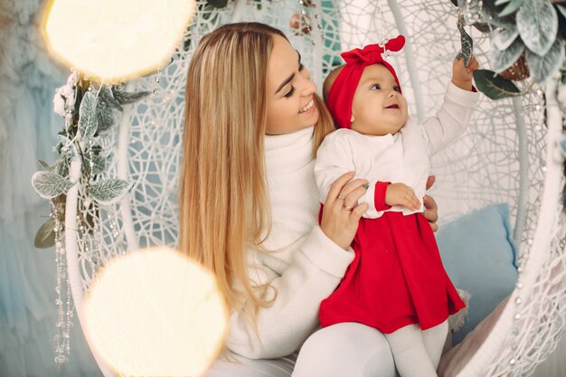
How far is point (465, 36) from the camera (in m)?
1.395
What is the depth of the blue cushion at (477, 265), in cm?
182.2
